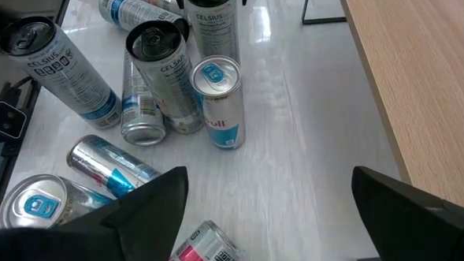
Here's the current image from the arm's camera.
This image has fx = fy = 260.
What left-right and up-down translation of the end effector aligns it with the red-marked can at column 205, row 258, leaving depth alone?
a: left: 5.2 centimetres, up: 14.3 centimetres b: right: 5.2 centimetres, down: 14.3 centimetres c: left: 5.2 centimetres, down: 14.3 centimetres d: right: 5.2 centimetres, up: 14.3 centimetres

c

What's the spacing between the jaw tips and the black-topped aluminium can at column 156, row 47?
a: 40.4 centimetres b: 20.1 centimetres

b

how far away is the blue-labelled can at column 119, row 172 from the camera in this shot
a: 30.1 centimetres b: 58.6 centimetres c: 114.2 centimetres

a

With 5 centimetres more along my pointing direction, would I still be short of the red-marked can at column 205, row 258?
a: Yes b: No

a

